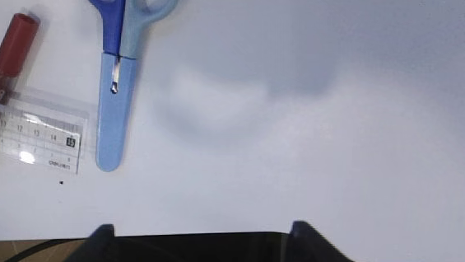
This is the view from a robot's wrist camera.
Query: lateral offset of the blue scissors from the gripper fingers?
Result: Left 3.4cm
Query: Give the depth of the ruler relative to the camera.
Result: ~23.3cm
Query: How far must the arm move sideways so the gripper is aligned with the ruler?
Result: Left 9.2cm
